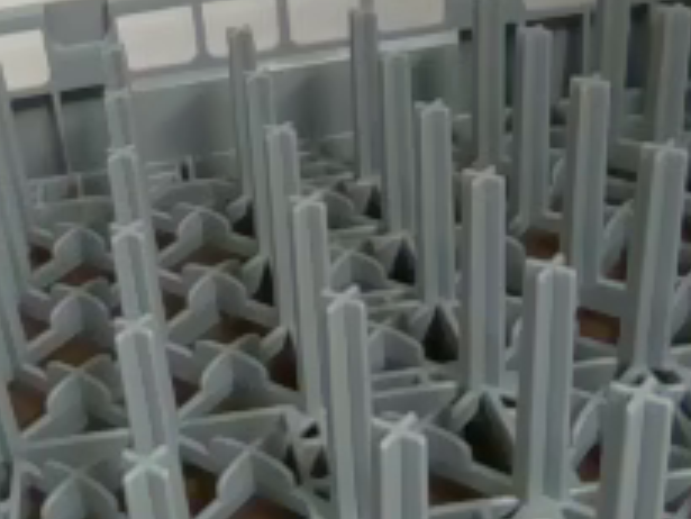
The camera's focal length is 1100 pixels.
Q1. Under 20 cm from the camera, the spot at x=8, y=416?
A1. no

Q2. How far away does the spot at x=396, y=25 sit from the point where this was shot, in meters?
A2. 0.561 m

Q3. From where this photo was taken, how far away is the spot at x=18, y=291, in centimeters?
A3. 42.9 cm

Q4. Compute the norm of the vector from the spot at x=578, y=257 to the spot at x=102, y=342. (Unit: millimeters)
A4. 181 mm

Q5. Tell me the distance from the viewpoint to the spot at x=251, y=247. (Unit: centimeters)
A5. 45.9 cm

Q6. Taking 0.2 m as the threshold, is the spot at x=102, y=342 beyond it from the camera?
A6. yes

